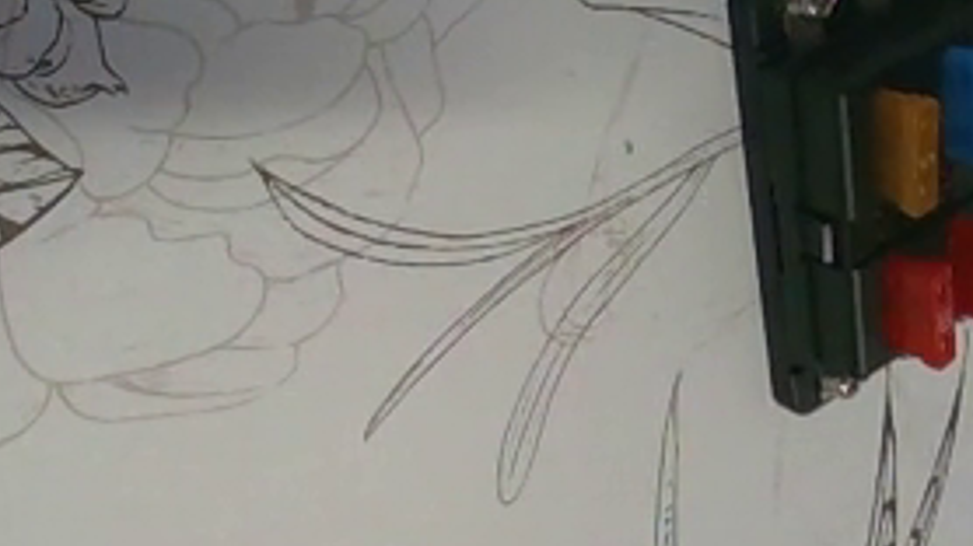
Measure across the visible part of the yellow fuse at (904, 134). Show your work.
Physical span ~ 1.8 cm
Opposite edges: (904, 92), (904, 211)
Span in pixels = 211 - 92 = 119 px
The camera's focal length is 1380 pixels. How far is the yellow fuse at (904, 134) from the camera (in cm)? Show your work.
Distance from the camera = focal length * physical span / span in pixels = 1380 * 1.8 / 119 = 20.9 cm
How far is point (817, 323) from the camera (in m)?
0.24
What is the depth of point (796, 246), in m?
0.23
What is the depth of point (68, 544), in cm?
19.6
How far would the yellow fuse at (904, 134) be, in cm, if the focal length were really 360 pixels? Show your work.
Distance from the camera = focal length * physical span / span in pixels = 360 * 1.8 / 119 = 5.4 cm
